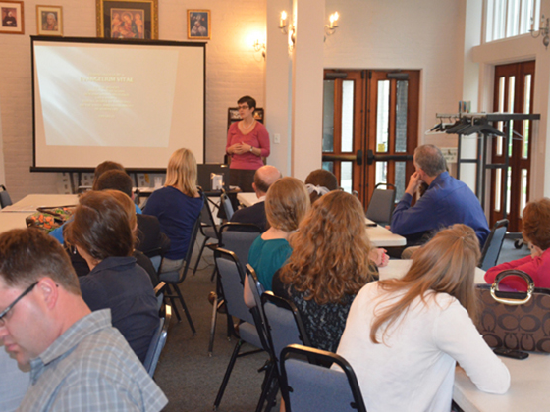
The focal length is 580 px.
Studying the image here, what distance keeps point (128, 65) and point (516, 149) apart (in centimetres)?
537

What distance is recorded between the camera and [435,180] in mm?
4058

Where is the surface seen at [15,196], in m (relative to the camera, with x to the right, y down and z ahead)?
(-3.72, -0.13, 8.36)

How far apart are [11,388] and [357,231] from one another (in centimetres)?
126

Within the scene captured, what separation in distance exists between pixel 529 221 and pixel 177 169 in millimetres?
2571

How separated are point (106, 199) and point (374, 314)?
41.9 inches

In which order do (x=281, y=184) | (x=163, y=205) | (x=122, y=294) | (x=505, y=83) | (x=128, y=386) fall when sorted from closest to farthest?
(x=128, y=386), (x=122, y=294), (x=281, y=184), (x=163, y=205), (x=505, y=83)

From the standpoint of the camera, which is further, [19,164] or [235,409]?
[19,164]

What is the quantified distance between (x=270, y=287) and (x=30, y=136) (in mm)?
6775

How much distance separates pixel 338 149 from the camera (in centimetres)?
881

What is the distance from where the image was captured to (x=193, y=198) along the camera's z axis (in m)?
4.23

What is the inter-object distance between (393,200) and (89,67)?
15.8ft

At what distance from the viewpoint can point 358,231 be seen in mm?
2175

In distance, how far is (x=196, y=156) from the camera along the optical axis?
822 centimetres

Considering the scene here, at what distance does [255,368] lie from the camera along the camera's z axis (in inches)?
137

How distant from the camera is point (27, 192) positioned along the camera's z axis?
27.4 feet

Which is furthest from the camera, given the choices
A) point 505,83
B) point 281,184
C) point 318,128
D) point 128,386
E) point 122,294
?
point 505,83

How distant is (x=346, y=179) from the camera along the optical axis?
8876 mm

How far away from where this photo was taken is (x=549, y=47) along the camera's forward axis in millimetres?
6599

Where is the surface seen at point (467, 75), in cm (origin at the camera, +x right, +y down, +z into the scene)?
(278, -190, 830)

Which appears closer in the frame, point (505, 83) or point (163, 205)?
point (163, 205)

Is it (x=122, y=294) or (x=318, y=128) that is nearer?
(x=122, y=294)

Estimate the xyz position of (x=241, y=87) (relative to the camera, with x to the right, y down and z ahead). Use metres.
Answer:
(-0.50, -1.75, 8.53)
